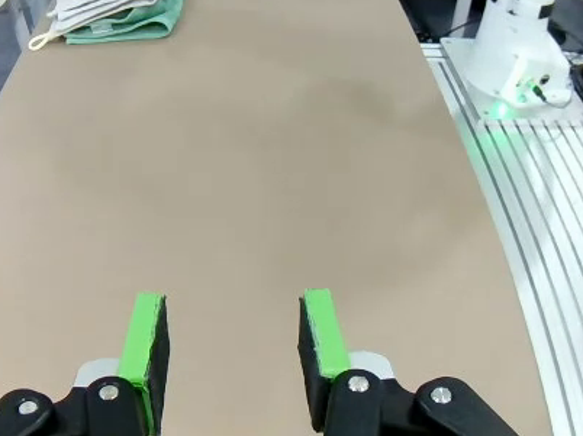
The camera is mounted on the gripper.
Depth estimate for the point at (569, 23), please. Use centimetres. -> 256.6cm
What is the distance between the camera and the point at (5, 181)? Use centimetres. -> 53.7cm
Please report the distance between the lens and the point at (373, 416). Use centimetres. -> 10.2cm
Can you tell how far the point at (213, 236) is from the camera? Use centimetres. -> 50.3cm
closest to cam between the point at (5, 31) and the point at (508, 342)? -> The point at (508, 342)
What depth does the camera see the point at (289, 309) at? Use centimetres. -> 45.7cm
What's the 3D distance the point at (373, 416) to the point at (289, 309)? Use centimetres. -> 35.8cm
